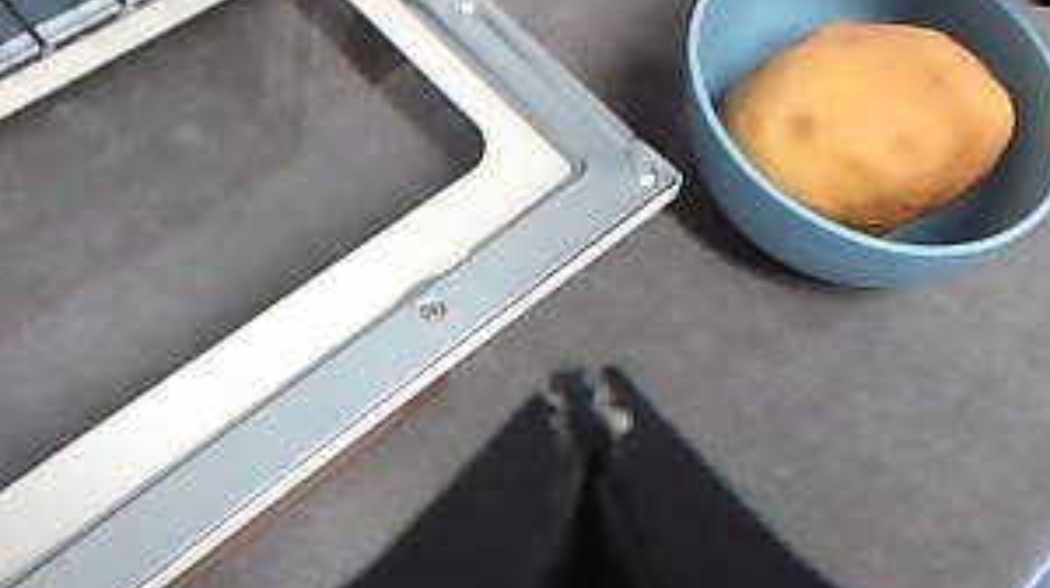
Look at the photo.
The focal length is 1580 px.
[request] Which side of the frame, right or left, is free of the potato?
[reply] Left
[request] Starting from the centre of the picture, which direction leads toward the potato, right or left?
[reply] Right
